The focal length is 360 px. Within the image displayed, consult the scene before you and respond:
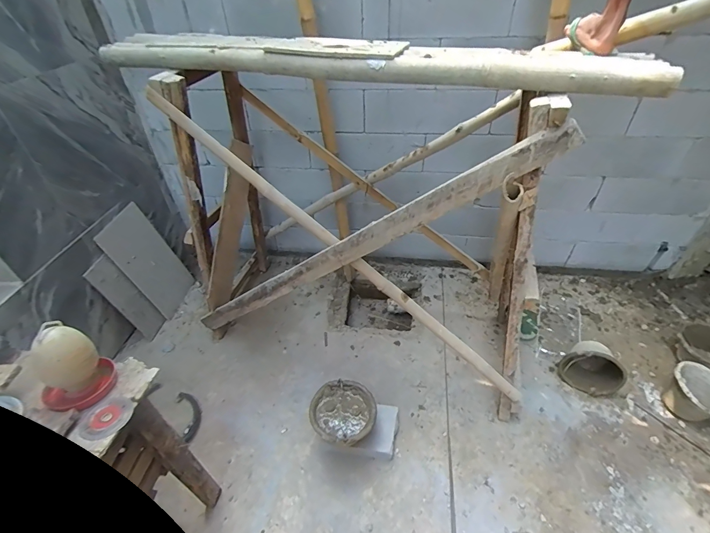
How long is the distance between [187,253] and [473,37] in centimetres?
197.3

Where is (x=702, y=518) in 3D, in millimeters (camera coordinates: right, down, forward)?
(1283, 932, 1333)

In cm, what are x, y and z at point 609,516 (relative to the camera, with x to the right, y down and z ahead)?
(94.2, 92.4, 133.4)

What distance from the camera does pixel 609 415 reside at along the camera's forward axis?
1.620 m

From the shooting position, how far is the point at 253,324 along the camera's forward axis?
208.2 centimetres

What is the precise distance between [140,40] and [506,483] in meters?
2.220

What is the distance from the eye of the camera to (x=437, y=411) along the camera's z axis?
1653 mm

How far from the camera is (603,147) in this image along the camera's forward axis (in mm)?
1792

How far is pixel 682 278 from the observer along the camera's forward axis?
2.197 m

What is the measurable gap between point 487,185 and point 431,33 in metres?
0.950

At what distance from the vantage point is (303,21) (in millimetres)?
1349

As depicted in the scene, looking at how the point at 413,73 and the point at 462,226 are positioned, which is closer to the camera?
the point at 413,73

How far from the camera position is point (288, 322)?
211.3 centimetres

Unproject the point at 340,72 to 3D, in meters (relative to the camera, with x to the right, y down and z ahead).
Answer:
(-0.046, -0.601, 1.118)

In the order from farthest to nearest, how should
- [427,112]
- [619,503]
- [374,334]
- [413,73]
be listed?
[374,334], [427,112], [619,503], [413,73]

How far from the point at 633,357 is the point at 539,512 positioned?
995 mm

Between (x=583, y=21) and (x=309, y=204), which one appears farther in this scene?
(x=309, y=204)

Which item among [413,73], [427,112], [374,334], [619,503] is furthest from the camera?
[374,334]

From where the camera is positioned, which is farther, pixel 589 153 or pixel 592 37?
pixel 589 153

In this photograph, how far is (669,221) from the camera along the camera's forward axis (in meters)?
2.006

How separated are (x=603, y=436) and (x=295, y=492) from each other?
1324 millimetres

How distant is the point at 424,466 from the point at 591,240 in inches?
63.44

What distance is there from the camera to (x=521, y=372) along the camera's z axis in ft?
5.894
